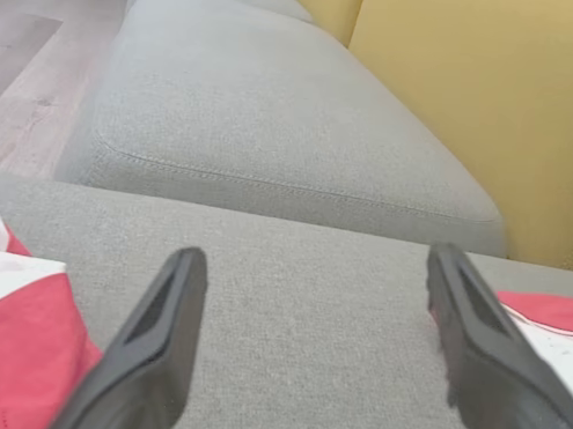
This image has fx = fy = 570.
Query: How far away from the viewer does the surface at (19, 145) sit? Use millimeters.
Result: 1269 mm.
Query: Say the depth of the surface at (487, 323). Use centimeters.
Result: The depth is 8.4 cm.
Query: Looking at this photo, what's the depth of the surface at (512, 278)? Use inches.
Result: Its depth is about 19.0 in.
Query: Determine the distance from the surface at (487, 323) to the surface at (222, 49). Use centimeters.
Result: I'd say 93.3 cm.
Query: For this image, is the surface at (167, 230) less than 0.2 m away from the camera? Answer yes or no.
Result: no
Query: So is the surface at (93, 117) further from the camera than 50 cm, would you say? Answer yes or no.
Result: yes
